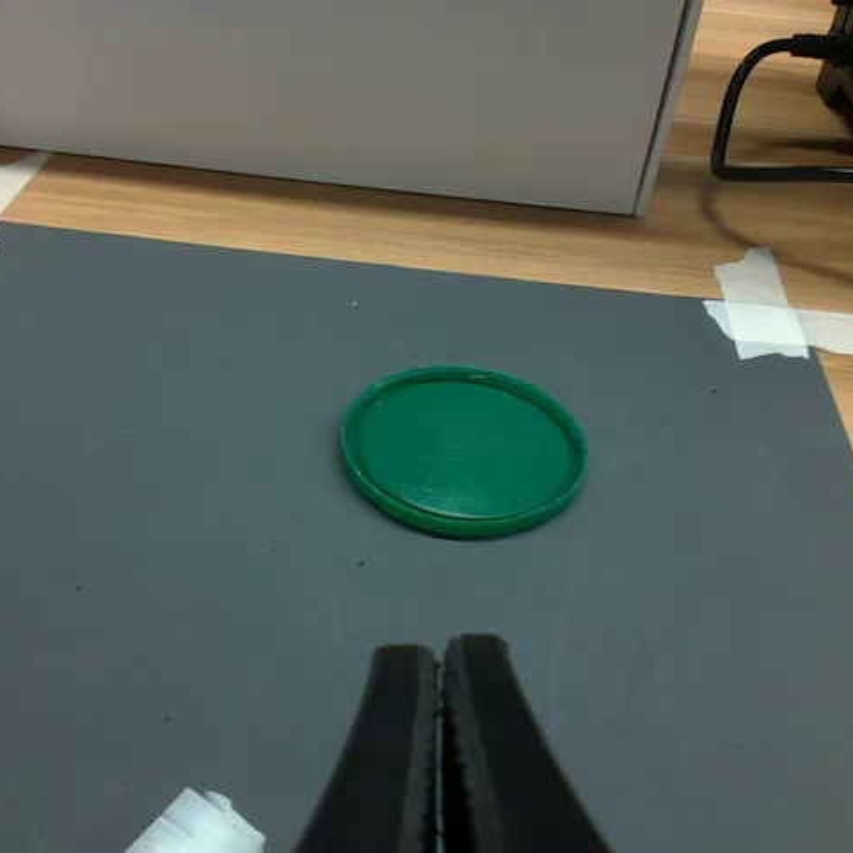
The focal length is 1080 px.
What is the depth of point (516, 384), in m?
0.416
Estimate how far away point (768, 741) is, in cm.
30.3
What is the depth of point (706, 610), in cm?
34.0
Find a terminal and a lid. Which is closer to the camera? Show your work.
Terminal: pixel (196, 829), depth ≈ 27.2 cm
Lid: pixel (461, 448), depth ≈ 38.9 cm
Comparison: 27.2 < 38.9
Closer to the camera: terminal
